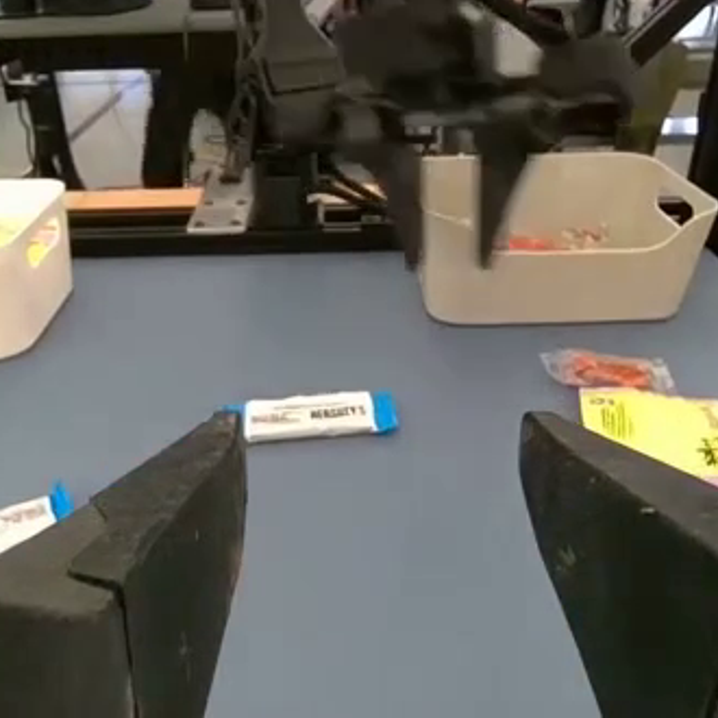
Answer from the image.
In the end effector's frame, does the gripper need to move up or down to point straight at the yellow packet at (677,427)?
For pointing at the yellow packet at (677,427), the required vertical shift in the tool frame is down.

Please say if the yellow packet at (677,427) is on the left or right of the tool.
That's right.

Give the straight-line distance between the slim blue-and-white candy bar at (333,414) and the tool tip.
My estimate: 28.0 centimetres.

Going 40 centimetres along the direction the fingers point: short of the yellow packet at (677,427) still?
no

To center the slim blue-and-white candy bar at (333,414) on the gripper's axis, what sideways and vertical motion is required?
Shift 0.5 centimetres to the left and 11.9 centimetres down.

